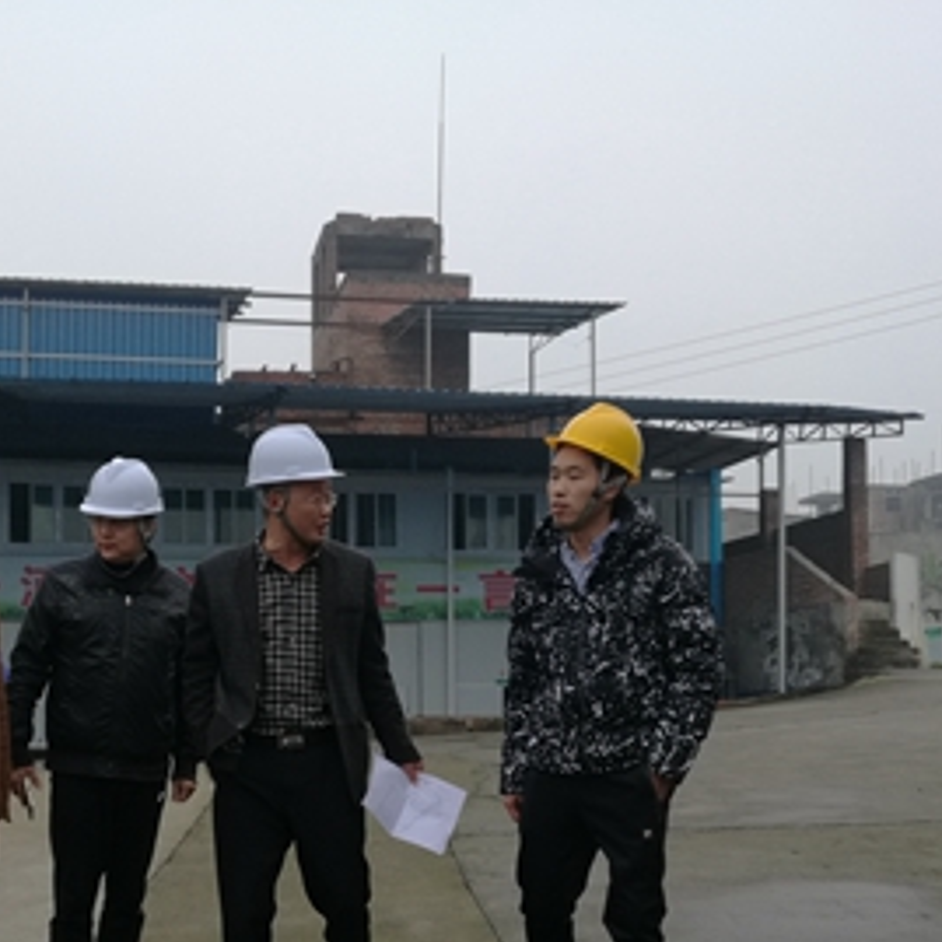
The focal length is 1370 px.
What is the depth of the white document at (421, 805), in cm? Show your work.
Endpoints: (367, 786), (458, 822)
Real span ≈ 26.3 cm
Span in pixels = √((458 − 367)² + (822 − 786)²) = 98 px
Depth = focal length × real span ÷ span in pixels = 1370 × 26.3 ÷ 98 = 367.7 cm
